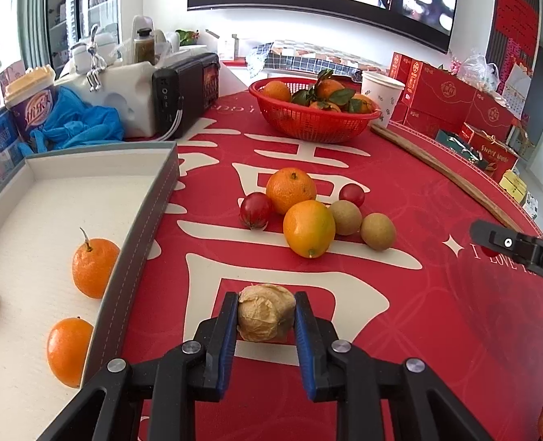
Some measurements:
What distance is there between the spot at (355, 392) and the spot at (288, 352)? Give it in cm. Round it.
7 cm
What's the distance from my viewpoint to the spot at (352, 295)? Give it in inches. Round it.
6 in
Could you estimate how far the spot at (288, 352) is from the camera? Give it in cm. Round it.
12 cm
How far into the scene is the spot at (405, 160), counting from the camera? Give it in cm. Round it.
29 cm
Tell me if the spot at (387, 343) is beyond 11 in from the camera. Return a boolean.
False
